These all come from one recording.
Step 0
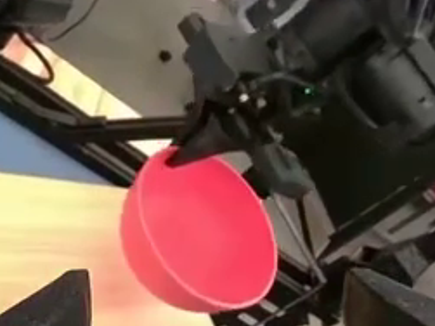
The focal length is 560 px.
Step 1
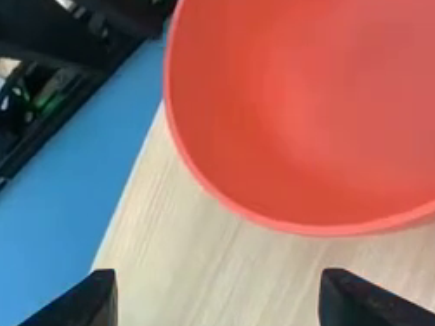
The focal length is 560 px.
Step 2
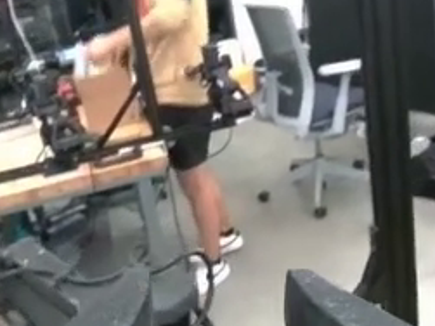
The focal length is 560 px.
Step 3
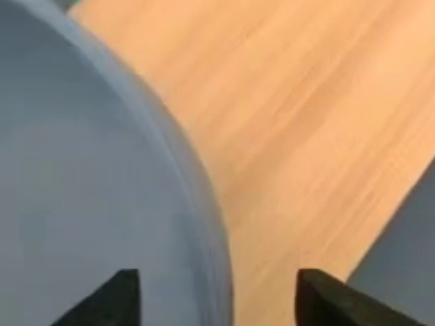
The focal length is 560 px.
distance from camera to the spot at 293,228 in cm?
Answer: 26.3
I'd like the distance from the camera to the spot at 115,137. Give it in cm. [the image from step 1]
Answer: 39.6
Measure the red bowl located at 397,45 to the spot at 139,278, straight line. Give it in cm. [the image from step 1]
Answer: 17.1
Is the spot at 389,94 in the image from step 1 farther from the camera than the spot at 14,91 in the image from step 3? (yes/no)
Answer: yes
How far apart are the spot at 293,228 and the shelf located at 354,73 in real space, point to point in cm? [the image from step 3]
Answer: 8.9
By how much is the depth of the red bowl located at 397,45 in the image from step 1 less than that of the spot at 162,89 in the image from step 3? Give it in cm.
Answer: 4.8
